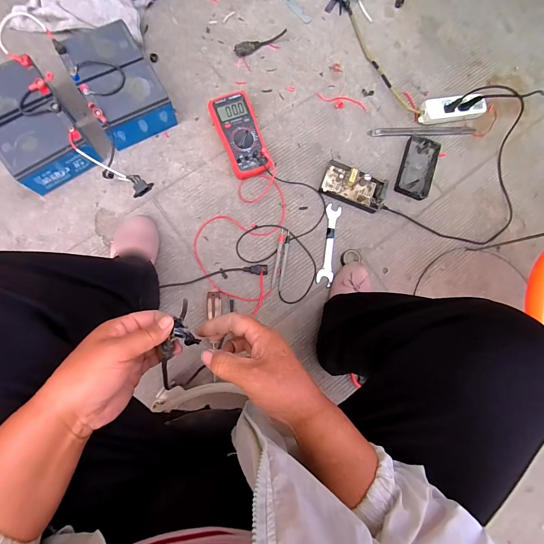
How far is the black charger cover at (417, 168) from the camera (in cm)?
78.4
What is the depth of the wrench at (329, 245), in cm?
74.2
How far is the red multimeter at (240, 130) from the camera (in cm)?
72.8
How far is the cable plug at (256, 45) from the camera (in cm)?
78.0
